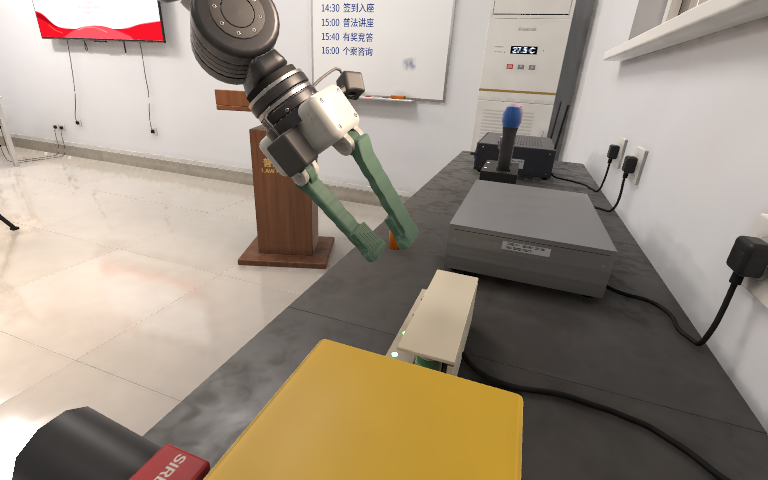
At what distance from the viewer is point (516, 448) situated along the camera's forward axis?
0.099 metres

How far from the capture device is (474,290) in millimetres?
448

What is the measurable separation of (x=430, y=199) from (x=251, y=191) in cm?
313.4

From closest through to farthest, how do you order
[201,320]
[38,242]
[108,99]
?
[201,320] → [38,242] → [108,99]

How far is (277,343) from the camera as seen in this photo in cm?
44.6

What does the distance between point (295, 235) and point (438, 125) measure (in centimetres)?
156.3

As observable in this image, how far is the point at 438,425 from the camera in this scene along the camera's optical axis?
104 mm

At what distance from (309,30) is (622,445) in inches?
141.47

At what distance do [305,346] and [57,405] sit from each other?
141.8 centimetres

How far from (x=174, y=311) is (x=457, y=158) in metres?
1.518

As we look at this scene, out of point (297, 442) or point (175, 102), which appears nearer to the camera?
point (297, 442)

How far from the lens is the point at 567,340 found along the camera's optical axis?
482mm

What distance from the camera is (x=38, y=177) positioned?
3.833m

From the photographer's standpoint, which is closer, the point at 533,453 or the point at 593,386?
the point at 533,453

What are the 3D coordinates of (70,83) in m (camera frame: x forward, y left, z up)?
(4.376, 3.595, 1.795)

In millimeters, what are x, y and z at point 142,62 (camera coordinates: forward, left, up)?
(3933, 2489, 1830)

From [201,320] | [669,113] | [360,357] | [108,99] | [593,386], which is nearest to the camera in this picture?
[360,357]

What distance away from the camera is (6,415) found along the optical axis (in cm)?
126.3

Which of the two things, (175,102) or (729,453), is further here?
(175,102)

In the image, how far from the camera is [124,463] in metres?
0.131

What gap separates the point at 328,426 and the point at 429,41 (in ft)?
10.692

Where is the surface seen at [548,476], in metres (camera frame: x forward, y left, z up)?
(0.311, -0.134, -0.193)

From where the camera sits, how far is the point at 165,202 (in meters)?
3.338
